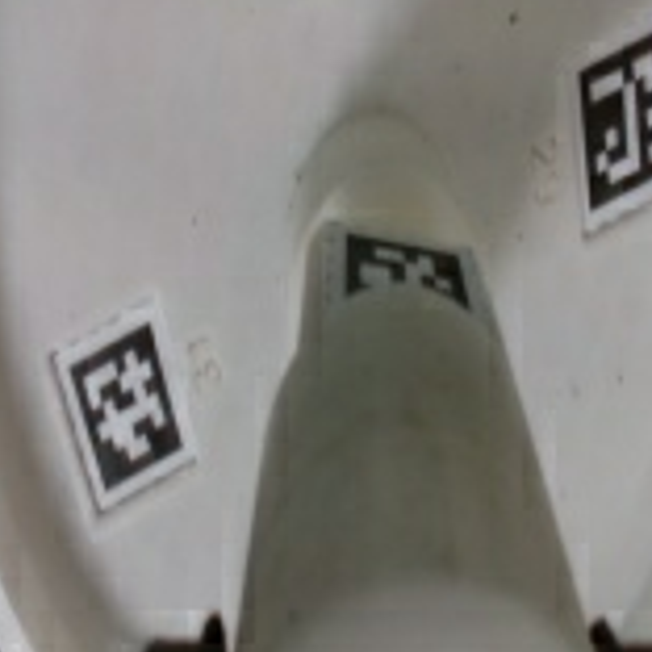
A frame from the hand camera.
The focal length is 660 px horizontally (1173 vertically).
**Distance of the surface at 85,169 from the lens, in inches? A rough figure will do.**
7

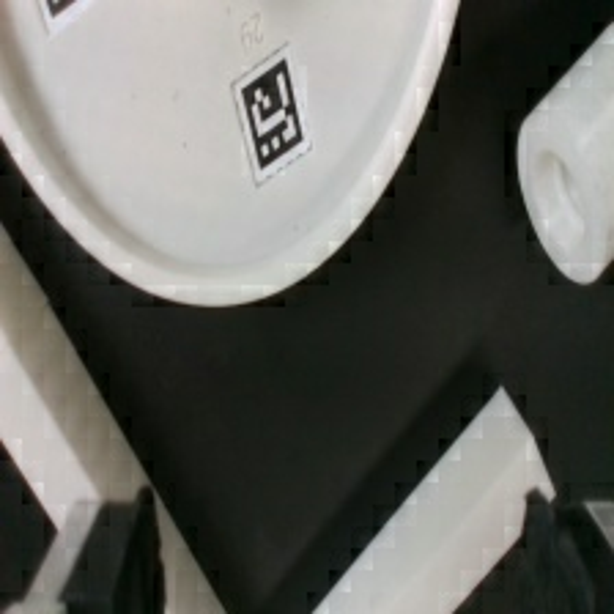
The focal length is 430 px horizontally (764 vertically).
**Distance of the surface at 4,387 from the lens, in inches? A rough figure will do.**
7

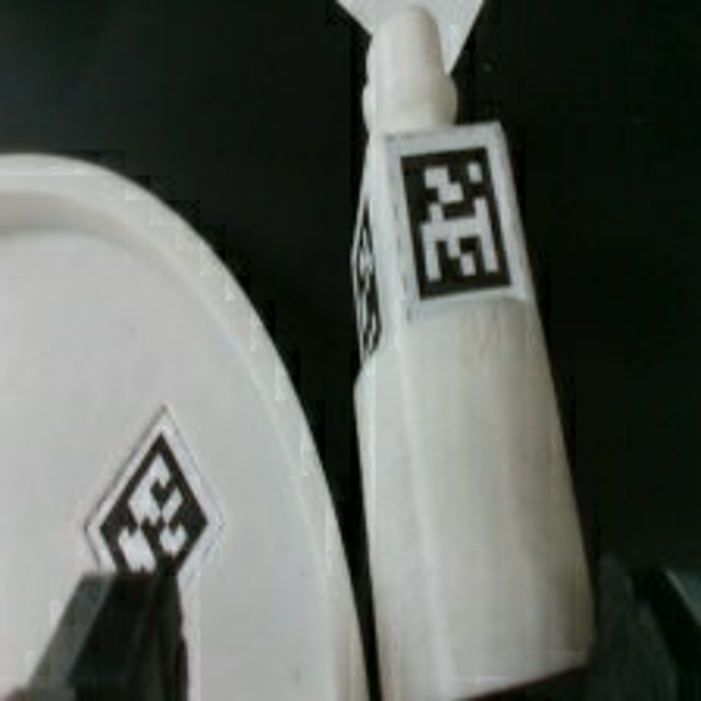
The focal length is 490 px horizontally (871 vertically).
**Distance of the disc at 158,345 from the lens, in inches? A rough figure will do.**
5

